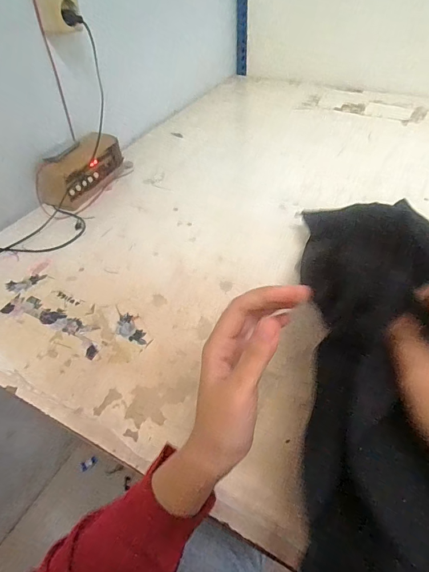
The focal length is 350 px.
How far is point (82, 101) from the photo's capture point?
73.4 centimetres

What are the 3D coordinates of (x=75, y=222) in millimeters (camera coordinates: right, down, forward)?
(-267, -121, 679)

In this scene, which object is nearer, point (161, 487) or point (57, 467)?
point (161, 487)

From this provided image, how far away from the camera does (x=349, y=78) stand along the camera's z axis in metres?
1.129

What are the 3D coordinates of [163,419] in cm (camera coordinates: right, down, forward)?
(-6.0, 15.6, 41.6)

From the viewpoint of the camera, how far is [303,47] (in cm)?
112.9

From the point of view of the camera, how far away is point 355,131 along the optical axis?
0.899 metres

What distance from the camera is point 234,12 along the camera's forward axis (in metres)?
1.113

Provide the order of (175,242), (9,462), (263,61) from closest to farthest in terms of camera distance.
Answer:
(175,242)
(9,462)
(263,61)

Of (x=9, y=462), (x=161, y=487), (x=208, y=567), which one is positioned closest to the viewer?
(x=161, y=487)

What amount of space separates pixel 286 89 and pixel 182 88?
331 millimetres

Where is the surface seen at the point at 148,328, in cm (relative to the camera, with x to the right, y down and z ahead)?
(-9.4, 6.1, 50.7)

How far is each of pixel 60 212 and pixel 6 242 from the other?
113mm

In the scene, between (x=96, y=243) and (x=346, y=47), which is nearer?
(x=96, y=243)

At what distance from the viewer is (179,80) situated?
1010 millimetres

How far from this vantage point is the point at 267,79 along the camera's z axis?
1.194 meters

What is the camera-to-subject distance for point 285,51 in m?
1.152

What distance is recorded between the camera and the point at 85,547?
27.7cm

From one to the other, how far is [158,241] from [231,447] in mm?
469

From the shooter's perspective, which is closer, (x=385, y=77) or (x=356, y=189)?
(x=356, y=189)

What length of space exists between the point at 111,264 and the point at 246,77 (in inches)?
37.13

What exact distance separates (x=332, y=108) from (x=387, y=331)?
3.212ft

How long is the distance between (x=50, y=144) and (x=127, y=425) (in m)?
0.592
